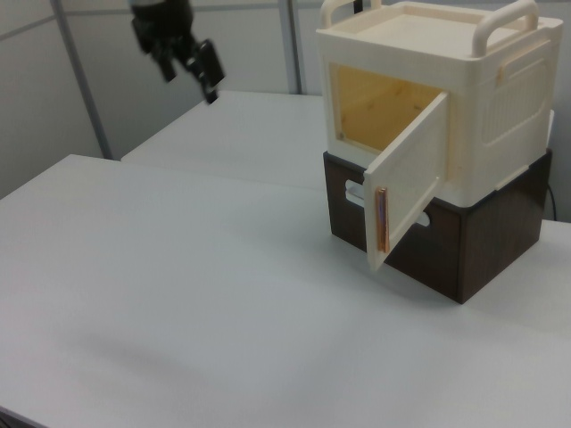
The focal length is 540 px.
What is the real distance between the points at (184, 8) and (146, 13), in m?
0.05
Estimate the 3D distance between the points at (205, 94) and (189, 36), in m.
0.09
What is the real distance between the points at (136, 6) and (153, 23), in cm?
3.0
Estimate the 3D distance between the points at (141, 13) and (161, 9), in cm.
2.7
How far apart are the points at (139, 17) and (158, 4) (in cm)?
2.9
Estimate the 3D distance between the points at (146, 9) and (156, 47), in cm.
8.3
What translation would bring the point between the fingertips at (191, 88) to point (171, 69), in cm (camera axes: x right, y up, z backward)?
-3.2, 3.2, -1.0
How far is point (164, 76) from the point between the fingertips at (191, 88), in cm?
4.7
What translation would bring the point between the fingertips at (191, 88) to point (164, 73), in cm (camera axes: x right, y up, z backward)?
-4.1, 2.4, -0.3
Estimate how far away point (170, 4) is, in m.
0.68
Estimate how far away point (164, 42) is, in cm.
74.8
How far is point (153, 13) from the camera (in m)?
0.68
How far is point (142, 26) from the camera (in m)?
0.70
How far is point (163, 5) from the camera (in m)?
0.68
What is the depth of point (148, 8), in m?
0.68
